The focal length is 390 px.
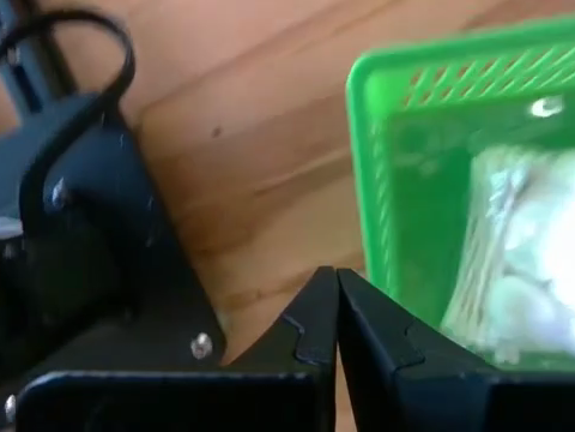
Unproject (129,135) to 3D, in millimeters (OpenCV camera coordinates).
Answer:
(-66, -34, 165)

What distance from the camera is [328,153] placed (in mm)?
169

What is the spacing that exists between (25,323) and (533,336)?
0.181 meters

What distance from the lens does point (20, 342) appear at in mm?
124

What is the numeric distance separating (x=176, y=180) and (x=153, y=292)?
0.052m

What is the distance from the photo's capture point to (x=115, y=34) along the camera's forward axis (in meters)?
0.173

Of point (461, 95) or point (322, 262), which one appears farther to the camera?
point (322, 262)

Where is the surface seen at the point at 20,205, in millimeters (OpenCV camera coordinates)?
(-98, -4, 143)

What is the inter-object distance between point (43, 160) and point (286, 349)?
5.13 inches

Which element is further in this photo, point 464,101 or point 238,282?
point 238,282

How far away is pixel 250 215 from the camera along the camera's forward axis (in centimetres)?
18.0

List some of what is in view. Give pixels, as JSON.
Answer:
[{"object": "green mesh plastic tray", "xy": [413, 156]}]

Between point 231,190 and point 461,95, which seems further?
point 231,190

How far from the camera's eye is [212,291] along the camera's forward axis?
19.0 cm

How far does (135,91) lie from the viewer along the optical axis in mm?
176

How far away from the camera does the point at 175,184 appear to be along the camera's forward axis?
183 millimetres

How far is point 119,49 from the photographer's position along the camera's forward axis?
17.4 centimetres
